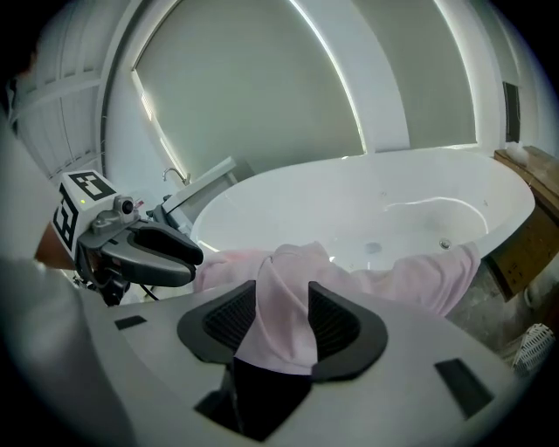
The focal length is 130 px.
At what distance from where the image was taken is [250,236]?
56.1cm

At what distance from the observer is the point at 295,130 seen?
74.0cm

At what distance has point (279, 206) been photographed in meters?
0.654

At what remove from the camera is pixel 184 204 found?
509 millimetres

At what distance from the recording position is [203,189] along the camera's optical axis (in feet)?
2.019

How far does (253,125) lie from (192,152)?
65.4 centimetres

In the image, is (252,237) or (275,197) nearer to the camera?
(252,237)

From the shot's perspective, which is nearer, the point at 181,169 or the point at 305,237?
the point at 305,237

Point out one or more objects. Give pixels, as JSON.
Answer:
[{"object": "cloth", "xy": [288, 297]}]

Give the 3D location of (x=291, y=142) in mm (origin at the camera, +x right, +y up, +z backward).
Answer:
(65, 500, -794)

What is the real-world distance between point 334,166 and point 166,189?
1.548 meters

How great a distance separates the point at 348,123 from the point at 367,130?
169mm

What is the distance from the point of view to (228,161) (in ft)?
2.596

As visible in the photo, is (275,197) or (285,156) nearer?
(275,197)

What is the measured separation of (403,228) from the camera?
552 millimetres

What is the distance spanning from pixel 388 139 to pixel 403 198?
30.8 cm

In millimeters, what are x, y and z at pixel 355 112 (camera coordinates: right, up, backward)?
(413, 599, -563)

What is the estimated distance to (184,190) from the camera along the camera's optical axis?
1.645 feet
